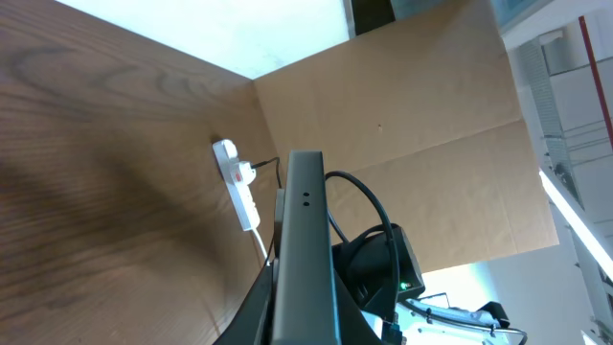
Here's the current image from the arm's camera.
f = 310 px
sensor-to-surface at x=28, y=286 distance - 10.9 inches
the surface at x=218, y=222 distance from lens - 24.0 inches
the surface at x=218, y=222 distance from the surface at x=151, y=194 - 6.9 inches
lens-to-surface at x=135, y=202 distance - 16.7 inches
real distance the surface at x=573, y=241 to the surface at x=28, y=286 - 166.6 inches
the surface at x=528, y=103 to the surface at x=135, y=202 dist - 154.2 inches
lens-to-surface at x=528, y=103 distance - 129.1 inches
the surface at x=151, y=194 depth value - 18.0 inches
